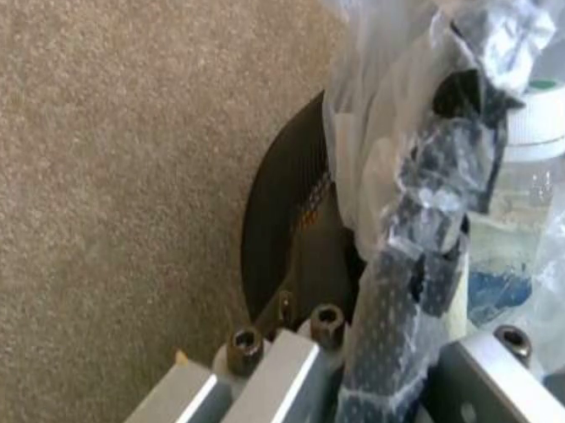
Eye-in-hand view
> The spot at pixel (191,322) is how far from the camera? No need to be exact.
30 cm
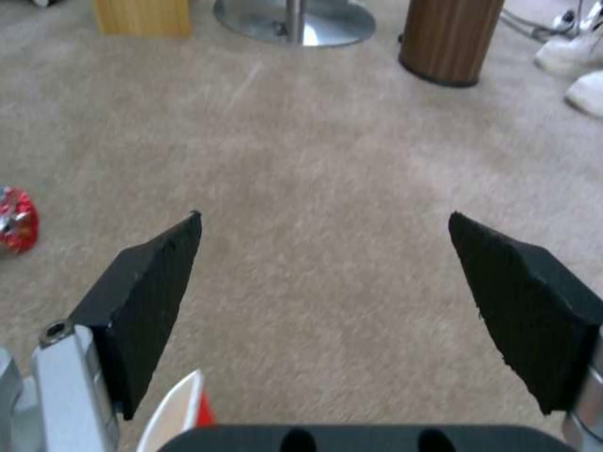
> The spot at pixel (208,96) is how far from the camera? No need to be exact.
65 cm
